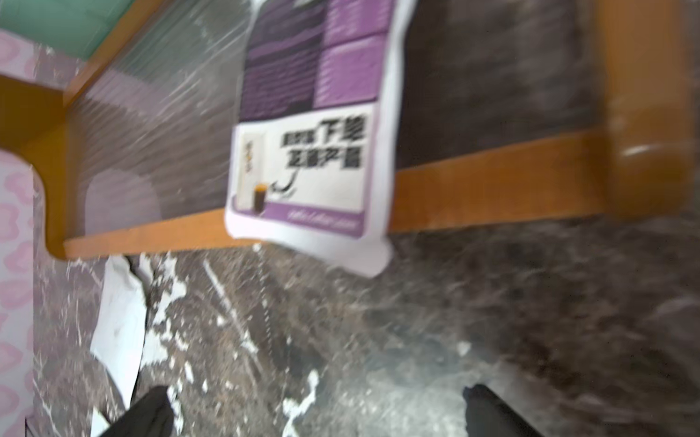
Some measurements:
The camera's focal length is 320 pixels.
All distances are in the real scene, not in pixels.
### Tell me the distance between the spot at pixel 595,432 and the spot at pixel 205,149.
Around 23.8 cm

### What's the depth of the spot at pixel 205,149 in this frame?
Around 21.7 cm

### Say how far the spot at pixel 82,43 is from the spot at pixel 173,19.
Around 13.2 cm

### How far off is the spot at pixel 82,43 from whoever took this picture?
Around 28.3 cm

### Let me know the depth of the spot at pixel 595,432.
Around 10.3 cm

